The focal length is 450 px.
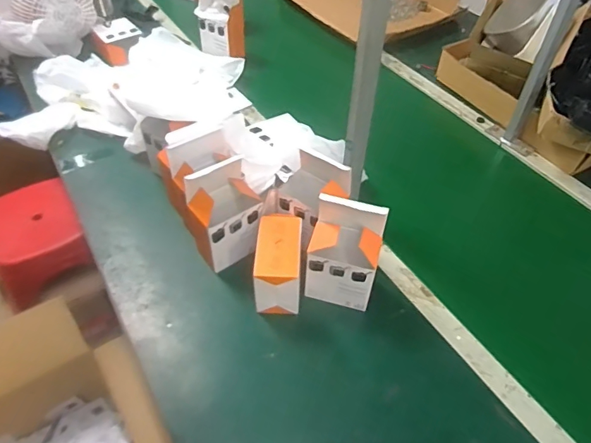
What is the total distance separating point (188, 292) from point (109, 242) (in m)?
0.158

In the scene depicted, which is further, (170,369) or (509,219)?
(509,219)

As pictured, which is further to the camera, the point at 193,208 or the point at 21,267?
the point at 21,267

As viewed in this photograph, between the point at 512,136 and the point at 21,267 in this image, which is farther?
the point at 21,267

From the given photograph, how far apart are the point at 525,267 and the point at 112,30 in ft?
3.564

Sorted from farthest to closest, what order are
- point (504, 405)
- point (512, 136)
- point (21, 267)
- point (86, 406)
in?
point (86, 406)
point (21, 267)
point (512, 136)
point (504, 405)

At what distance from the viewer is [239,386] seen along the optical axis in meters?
0.600

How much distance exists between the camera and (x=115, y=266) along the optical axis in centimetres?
70.2

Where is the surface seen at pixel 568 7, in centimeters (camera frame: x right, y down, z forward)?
(46.1, -36.1, 74.9)

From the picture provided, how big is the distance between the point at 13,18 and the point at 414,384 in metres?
1.078

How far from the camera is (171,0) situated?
55.55 inches

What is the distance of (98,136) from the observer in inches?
36.56

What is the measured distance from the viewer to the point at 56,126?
89.2 centimetres

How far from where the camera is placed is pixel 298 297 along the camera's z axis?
0.675 metres

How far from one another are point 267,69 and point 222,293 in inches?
26.09

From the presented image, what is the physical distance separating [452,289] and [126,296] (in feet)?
2.570

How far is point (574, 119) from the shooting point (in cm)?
74.4

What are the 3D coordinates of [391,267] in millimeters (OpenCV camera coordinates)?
(156, 74, 728)

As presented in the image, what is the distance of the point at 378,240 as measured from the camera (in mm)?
618

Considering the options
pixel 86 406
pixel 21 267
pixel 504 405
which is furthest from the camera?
pixel 86 406

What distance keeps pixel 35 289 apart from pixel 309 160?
32.45 inches

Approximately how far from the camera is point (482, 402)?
581 millimetres

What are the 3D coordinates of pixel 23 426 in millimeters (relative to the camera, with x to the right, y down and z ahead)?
(-654, 492, 1094)
